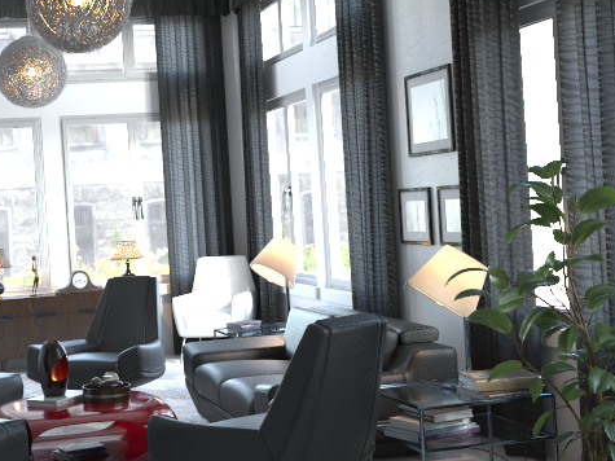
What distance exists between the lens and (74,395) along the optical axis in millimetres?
5731

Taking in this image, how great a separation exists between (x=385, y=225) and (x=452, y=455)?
1.81 meters

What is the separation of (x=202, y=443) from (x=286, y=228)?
514cm

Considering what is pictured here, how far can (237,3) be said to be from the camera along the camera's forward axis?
9407mm

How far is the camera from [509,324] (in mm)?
4277

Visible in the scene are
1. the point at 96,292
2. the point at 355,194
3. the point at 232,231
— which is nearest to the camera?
the point at 355,194

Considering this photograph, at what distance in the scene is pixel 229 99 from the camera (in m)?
10.00

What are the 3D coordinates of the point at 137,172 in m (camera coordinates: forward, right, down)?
(9.74, -1.45, -0.49)

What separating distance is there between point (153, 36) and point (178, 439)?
6.05 meters

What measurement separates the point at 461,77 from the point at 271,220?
3.57 m

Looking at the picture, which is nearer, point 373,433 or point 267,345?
point 373,433

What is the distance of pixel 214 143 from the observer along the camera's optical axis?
9814 millimetres

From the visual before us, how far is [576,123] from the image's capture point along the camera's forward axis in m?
4.89

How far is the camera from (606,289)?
4.16 m

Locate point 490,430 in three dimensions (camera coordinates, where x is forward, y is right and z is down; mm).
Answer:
(4934, 759, 838)

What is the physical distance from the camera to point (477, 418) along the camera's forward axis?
5194mm

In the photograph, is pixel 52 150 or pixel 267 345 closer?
pixel 267 345

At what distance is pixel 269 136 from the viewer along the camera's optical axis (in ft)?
31.5

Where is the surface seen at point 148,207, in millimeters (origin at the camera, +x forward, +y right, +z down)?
(9794, -1369, -194)

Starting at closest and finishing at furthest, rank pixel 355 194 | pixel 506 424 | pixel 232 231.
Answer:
pixel 506 424 < pixel 355 194 < pixel 232 231

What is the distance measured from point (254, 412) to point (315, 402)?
1345 mm

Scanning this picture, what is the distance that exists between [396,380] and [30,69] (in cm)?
399

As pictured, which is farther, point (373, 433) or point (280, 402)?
point (373, 433)
